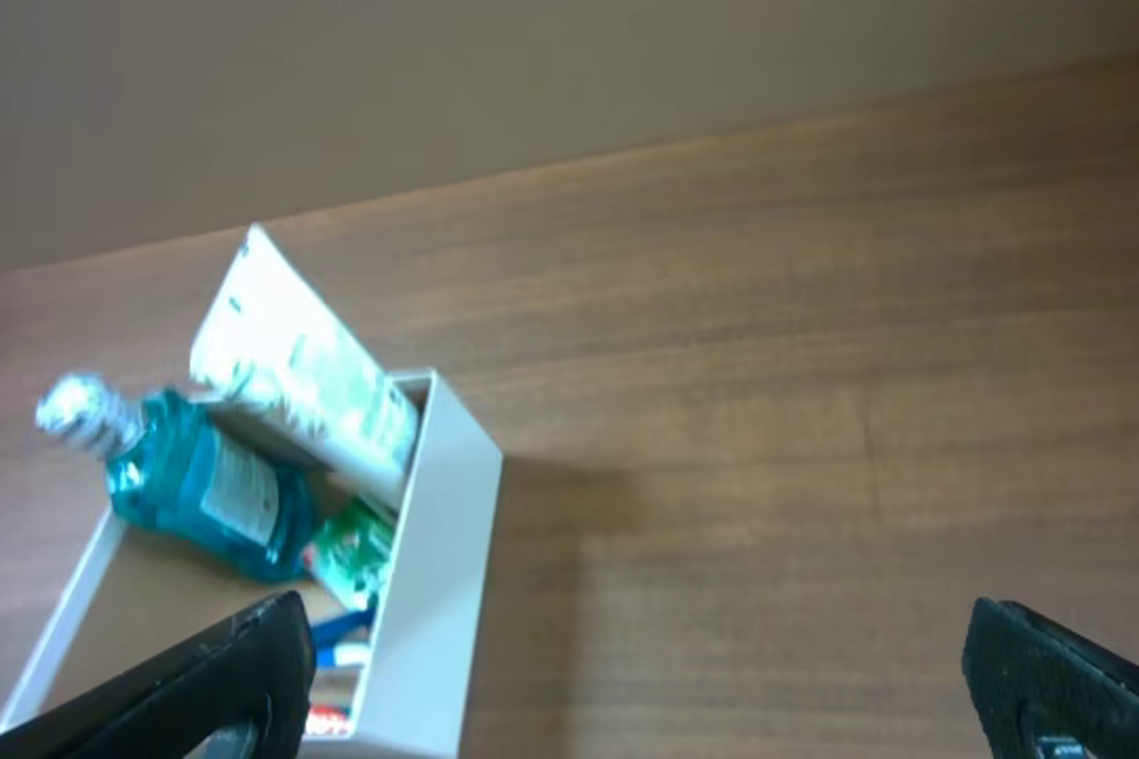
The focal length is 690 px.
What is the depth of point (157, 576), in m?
0.394
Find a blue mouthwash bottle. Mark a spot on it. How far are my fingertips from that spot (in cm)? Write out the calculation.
Where the fingertips would meet: pixel (654, 628), depth ≈ 9.5 cm
Blue mouthwash bottle: pixel (195, 488), depth ≈ 36.4 cm
Ahead = object depth − fingertip depth = 36.4 − 9.5 = 26.9 cm
Right of the fingertips ≈ -24.7 cm
Down from the fingertips ≈ 2.4 cm
Straight-line distance = √(ahead² + right² + down²) = √(26.9² + (-24.7)² + 2.4²) = 36.6 cm
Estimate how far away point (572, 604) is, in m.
0.396
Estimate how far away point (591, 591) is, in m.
0.398
